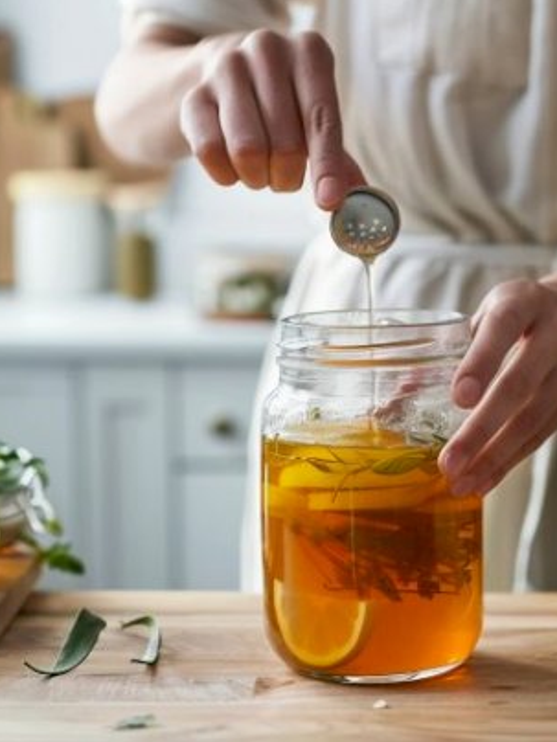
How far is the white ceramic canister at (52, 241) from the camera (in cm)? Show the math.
Endpoints: (58, 168), (58, 298)
Physical size: about 24.5 cm
Size in pixels = 298 - 168 = 130 px
Focal length: about 1800 px
Distance from the camera = focal length * physical size / size in pixels = 1800 * 24.5 / 130 = 339.2 cm
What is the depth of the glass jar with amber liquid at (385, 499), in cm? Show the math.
Endpoints: (373, 309), (371, 685)
Physical size: about 22.4 cm
Size in pixels = sqrt((373 - 371)^2 + (685 - 309)^2) = 376 px
Distance from the camera = focal length * physical size / size in pixels = 1800 * 22.4 / 376 = 107.2 cm
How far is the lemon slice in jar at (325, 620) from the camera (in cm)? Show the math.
Endpoints: (272, 617), (368, 617)
Physical size: about 5.8 cm
Size in pixels = 368 - 272 = 96 px
Distance from the camera = focal length * physical size / size in pixels = 1800 * 5.8 / 96 = 108.8 cm
